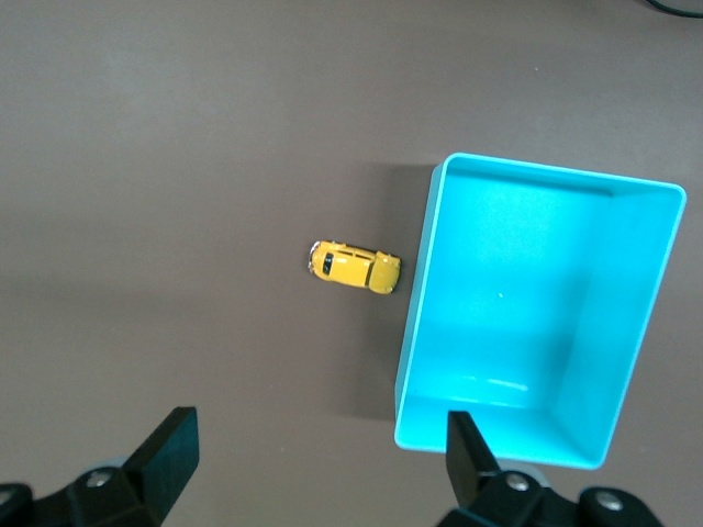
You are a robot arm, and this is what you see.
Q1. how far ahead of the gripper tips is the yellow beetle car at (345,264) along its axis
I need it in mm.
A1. 336 mm

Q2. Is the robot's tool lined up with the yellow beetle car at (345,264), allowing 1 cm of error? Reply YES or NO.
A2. NO

